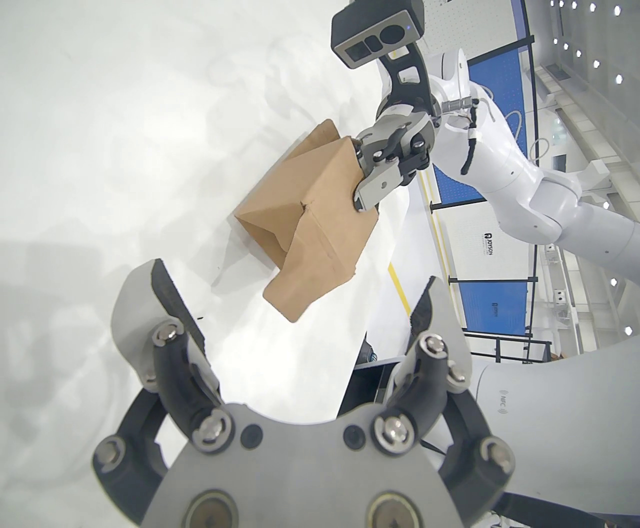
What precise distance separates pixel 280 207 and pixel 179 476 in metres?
0.147

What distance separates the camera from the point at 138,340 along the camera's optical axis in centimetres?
7.3

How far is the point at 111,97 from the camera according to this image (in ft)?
0.465

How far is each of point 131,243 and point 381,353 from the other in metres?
1.992

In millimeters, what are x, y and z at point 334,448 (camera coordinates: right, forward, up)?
(7, 54, -42)

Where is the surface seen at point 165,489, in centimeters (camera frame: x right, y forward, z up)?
(-3.0, 4.6, -4.7)

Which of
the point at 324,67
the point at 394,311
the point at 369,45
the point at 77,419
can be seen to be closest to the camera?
the point at 77,419

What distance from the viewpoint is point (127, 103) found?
0.150 m

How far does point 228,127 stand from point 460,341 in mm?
237

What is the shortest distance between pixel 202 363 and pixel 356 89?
0.511m

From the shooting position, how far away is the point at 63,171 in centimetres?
12.4

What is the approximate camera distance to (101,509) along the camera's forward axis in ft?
0.410

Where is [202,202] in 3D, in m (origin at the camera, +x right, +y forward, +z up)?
(-0.084, 0.192, 0.054)

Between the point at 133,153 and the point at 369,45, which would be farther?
the point at 369,45

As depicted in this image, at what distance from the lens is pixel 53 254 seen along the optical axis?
0.121 meters

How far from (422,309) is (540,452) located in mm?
413

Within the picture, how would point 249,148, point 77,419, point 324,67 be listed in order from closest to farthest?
1. point 77,419
2. point 249,148
3. point 324,67

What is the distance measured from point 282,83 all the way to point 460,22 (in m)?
2.846

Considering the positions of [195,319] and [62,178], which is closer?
[62,178]

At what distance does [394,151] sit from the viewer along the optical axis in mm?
200

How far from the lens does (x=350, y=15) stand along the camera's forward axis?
6.73 inches

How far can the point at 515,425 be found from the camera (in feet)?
1.082

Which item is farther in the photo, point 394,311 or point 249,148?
point 394,311
